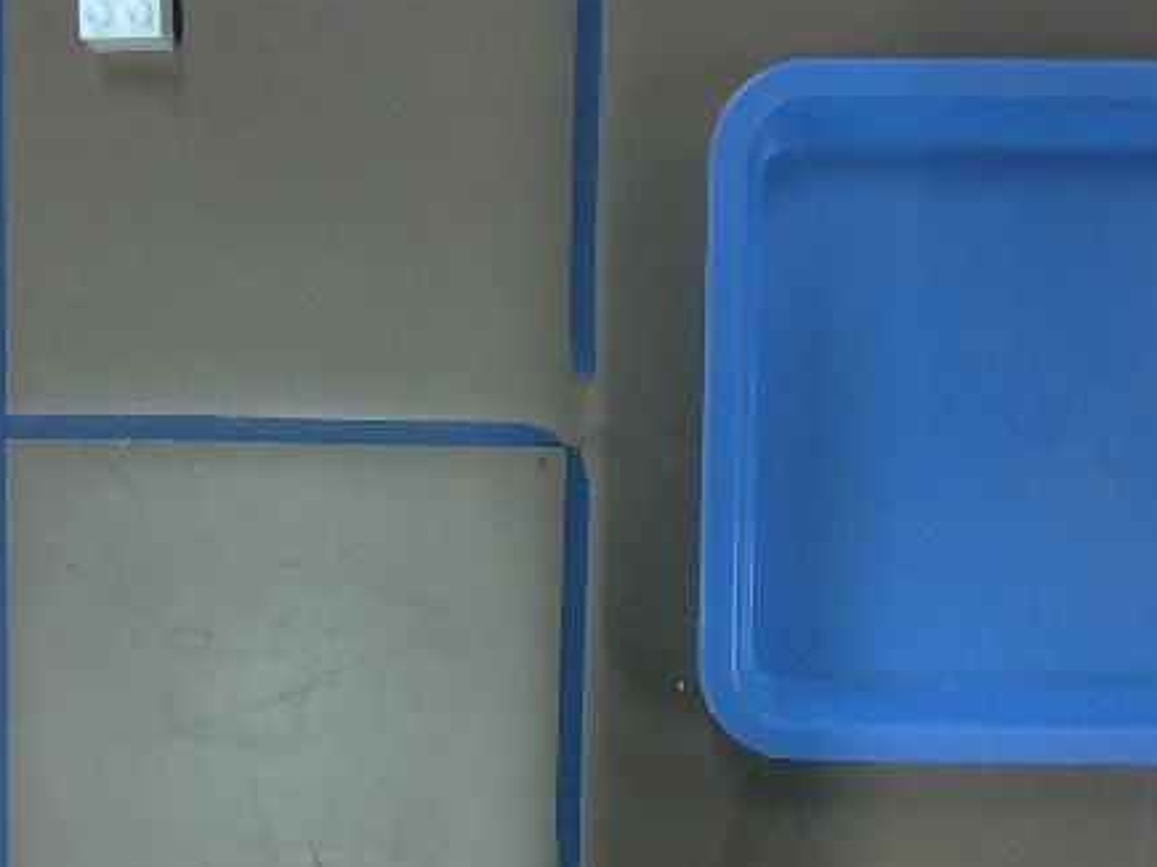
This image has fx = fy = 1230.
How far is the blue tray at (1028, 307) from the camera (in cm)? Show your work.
Actual size: about 26.3 cm
Edges: (1021, 62), (1021, 759)
Size in pixels = 759 - 62 = 697 px
Distance = focal length * actual size / size in pixels = 1230 * 26.3 / 697 = 46.4 cm
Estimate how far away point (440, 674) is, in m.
0.512
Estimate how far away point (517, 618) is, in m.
0.509
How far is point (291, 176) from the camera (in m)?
0.499
